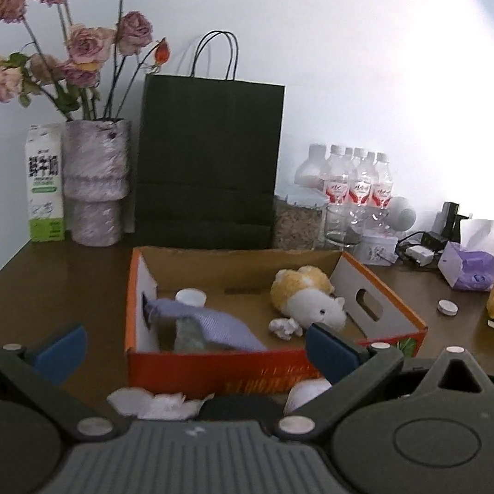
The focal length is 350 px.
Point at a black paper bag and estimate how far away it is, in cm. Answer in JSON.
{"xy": [208, 145], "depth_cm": 59.7}
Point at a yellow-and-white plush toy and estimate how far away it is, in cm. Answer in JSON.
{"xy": [300, 295], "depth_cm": 43.2}
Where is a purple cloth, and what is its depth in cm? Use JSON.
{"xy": [221, 328], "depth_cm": 32.8}
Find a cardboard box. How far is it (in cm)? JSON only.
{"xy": [236, 280], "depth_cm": 52.1}
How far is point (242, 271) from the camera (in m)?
0.516
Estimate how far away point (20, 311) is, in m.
0.430
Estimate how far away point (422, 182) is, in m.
0.746
